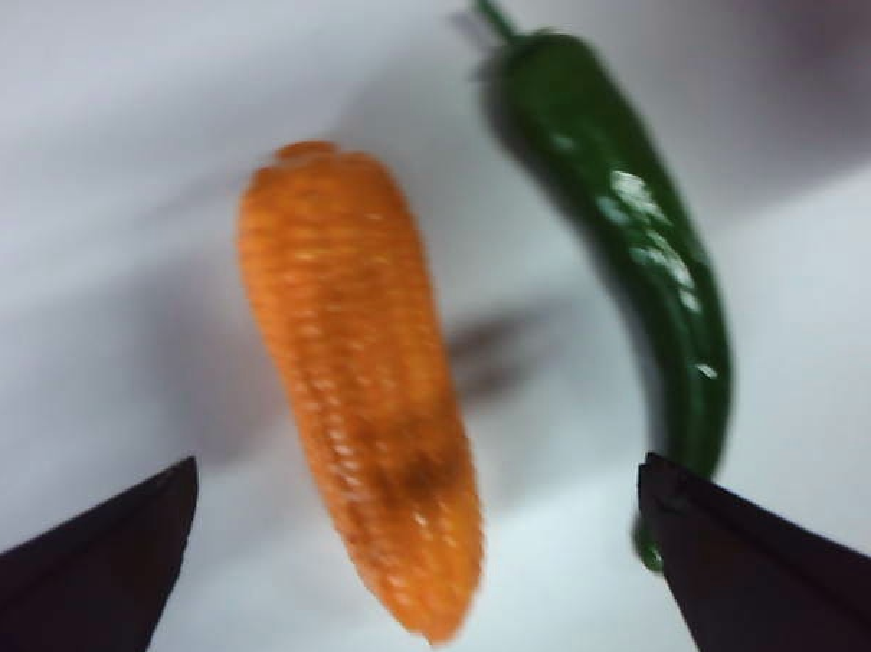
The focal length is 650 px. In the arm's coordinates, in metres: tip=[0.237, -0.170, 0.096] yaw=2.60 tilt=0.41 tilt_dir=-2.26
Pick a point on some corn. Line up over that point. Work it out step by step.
Corn: at (328, 241)
Spot straight below the gripper: (413, 459)
Offset right in the picture: about -0.020 m
Offset up in the picture: about 0.052 m
Picture right, in the arm's axes = (cos(yaw), sin(yaw)) = (cos(2.60), sin(2.60)) = (-0.857, 0.516)
Picture up, in the arm's axes = (-sin(yaw), cos(yaw)) = (-0.516, -0.857)
Move = offset right * picture right + offset up * picture up = -0.020 * (-0.857, 0.516) + 0.052 * (-0.516, -0.857) = (-0.010, -0.055) m
Goal = tip + move = (0.237, -0.170) + (-0.010, -0.055) = (0.227, -0.225) m
Distance to move = sqrt((-0.010)^2 + (-0.055)^2) = 0.056 m
Already lined up (within 0.02 m)? 0.056 >= 0.02, so no
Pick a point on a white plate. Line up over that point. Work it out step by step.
White plate: at (114, 123)
Spot straight below the gripper: (413, 459)
Offset right in the picture: about -0.089 m
Offset up in the picture: about 0.099 m
Picture right, in the arm's axes = (cos(yaw), sin(yaw)) = (cos(2.60), sin(2.60)) = (-0.857, 0.516)
Picture up, in the arm's axes = (-sin(yaw), cos(yaw)) = (-0.516, -0.857)
Move = offset right * picture right + offset up * picture up = -0.089 * (-0.857, 0.516) + 0.099 * (-0.516, -0.857) = (0.025, -0.131) m
Goal = tip + move = (0.237, -0.170) + (0.025, -0.131) = (0.262, -0.301) m
Distance to move = sqrt(0.025^2 + (-0.131)^2) = 0.133 m
Already lined up (within 0.02 m)? 0.133 >= 0.02, so no
